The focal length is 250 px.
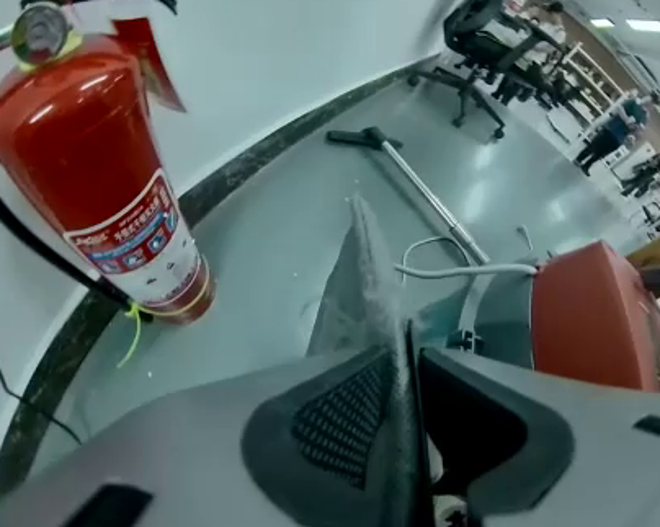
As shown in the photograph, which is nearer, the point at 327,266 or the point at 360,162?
the point at 327,266

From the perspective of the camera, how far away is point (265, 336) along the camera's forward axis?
1.516 ft

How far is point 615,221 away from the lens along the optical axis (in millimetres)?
1350

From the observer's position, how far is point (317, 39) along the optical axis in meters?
0.42

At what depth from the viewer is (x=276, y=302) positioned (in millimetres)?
493

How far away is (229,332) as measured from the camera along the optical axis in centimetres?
45.3

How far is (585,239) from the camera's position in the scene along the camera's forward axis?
0.98m

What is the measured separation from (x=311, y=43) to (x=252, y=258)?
1.550 ft

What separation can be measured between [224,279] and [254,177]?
0.876 ft

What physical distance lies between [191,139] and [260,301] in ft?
1.01

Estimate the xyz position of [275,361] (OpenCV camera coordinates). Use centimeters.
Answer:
(-10.2, 17.4, 44.7)

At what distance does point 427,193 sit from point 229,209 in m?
0.51

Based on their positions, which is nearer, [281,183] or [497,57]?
[281,183]

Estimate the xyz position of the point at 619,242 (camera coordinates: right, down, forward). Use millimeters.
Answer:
(2447, -100, 1183)

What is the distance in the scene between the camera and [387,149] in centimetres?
67.7

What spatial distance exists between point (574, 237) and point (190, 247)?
165.4cm

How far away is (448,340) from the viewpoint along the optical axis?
18.9 cm

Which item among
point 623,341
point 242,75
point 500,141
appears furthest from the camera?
point 500,141

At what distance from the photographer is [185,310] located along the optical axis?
395 mm

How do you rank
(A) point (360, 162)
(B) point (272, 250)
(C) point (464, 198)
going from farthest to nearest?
(C) point (464, 198), (A) point (360, 162), (B) point (272, 250)

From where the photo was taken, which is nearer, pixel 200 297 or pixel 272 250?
pixel 200 297

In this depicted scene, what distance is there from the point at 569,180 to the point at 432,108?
1.41 meters

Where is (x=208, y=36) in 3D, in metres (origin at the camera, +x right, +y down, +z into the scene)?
(-0.187, -0.289, 0.251)
